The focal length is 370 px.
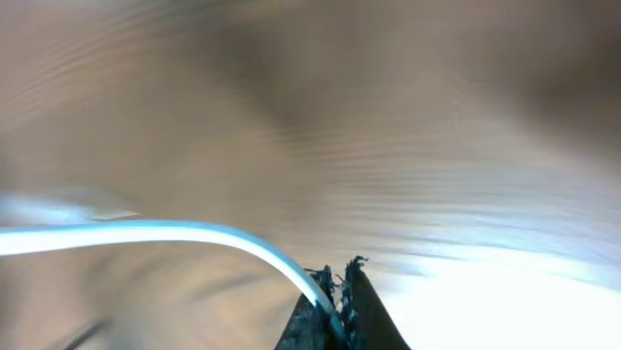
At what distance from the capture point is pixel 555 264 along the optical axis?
15.3 centimetres

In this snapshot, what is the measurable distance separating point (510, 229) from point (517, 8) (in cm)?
9.6

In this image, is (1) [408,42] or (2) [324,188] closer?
(1) [408,42]

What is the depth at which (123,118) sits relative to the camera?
1.139ft

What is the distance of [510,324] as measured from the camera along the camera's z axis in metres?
0.165

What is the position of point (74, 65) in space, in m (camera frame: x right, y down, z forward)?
(-0.247, -0.114, 0.396)

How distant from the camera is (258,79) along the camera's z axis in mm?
245

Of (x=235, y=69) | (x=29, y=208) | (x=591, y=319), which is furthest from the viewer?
(x=29, y=208)

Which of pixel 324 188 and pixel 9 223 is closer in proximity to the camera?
pixel 324 188

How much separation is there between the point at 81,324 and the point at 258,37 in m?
0.404

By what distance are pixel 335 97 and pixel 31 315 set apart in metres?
0.574

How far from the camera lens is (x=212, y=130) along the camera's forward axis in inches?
10.85

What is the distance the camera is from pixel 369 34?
0.640 feet

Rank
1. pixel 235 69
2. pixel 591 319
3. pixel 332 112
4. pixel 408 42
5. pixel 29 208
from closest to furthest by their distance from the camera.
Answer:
pixel 591 319, pixel 408 42, pixel 332 112, pixel 235 69, pixel 29 208

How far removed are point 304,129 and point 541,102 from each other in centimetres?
12.6

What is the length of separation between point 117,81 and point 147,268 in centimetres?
17.4

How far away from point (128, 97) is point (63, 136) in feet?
0.476

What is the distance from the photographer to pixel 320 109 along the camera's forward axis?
0.218 m

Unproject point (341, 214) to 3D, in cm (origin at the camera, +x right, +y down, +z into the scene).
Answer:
(1.8, 2.3, 21.5)

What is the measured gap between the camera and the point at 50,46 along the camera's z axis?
16.83 inches

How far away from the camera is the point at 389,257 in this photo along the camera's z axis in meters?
0.199

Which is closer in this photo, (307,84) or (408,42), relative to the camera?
(408,42)

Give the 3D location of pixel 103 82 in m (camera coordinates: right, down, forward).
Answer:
(-0.200, -0.089, 0.364)
